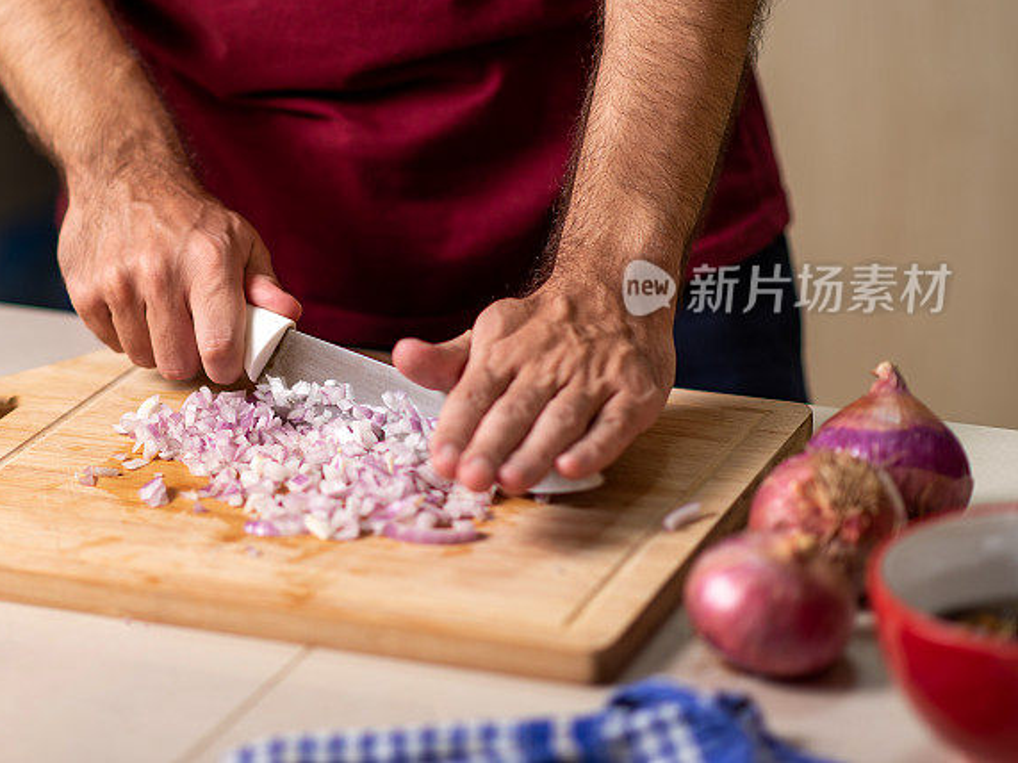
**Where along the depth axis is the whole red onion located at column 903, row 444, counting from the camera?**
1.23 m

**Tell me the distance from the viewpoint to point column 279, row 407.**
1.42 m

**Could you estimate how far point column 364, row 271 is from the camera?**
1.65 m

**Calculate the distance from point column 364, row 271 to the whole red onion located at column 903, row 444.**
0.50 m

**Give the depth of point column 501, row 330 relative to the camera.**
1.32 m

